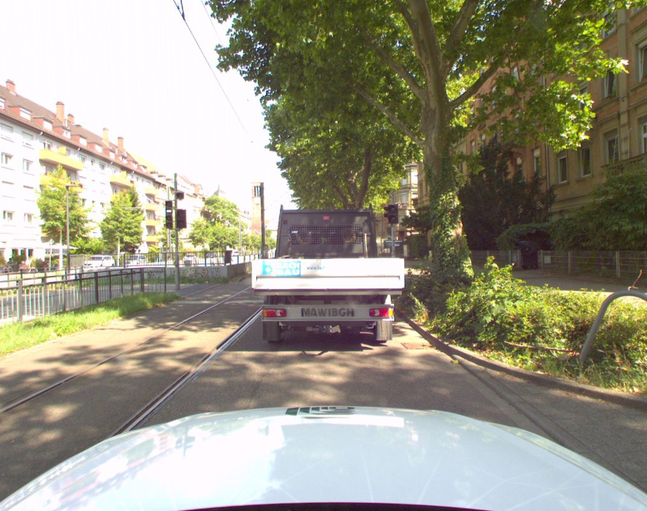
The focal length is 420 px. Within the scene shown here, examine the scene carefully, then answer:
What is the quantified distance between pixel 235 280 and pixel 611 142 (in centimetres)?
2104

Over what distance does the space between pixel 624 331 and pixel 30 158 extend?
54707mm

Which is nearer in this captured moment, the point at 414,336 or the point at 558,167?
the point at 414,336

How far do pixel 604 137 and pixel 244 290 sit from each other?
20512 millimetres

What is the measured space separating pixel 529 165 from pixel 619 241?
18.9m

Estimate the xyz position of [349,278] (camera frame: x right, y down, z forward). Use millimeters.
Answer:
(348, 316, 5859)

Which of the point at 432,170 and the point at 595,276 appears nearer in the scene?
the point at 432,170

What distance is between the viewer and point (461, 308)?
680 cm

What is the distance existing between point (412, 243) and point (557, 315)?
3520cm

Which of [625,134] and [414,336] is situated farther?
[625,134]

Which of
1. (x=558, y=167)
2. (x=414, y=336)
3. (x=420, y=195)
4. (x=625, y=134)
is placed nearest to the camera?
(x=414, y=336)

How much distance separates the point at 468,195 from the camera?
26.7 m

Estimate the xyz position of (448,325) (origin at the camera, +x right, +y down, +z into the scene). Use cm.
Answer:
(207, 114, 705)

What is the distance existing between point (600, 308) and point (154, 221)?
79.4 m

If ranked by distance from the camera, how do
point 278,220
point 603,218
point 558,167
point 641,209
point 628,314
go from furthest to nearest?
1. point 558,167
2. point 603,218
3. point 641,209
4. point 278,220
5. point 628,314

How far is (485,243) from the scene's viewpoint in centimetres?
2625

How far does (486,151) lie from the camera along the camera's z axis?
26.3m

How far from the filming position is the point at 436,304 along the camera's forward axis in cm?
861

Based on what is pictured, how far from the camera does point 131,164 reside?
71.0m

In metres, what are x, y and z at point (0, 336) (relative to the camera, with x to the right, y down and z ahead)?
(-5.37, 1.34, 6.90)

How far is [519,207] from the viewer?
1016 inches

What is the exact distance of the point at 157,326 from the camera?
28.5 feet

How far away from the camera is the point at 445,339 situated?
6.60 m
